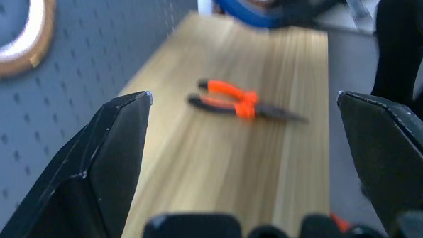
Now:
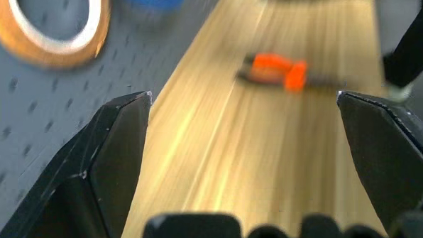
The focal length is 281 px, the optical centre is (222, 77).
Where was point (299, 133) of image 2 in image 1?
[244, 164]
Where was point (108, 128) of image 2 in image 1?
on the gripper
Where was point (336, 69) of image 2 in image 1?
[287, 102]
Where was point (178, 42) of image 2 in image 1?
[132, 60]
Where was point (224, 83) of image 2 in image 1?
[174, 106]
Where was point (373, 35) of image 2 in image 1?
[324, 71]
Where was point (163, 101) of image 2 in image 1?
hidden
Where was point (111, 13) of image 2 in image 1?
[57, 24]
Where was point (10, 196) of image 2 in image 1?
out of view
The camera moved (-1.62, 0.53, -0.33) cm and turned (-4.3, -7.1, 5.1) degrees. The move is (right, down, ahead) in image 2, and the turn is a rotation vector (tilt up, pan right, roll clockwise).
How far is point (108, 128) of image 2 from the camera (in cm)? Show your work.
Same point in image 1: it moves with the camera, so can't triangulate
Estimated depth ~ 7.1 cm
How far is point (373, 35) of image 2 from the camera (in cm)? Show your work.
Same point in image 1: (324, 71)
Lens distortion: small
Without the rotation = (324, 71) rotated by (4.3, 7.1, -5.1) degrees = (364, 38)
Shift in x = 364 - 373 = -9 px, too small to triangulate
Estimated depth ~ 42.0 cm
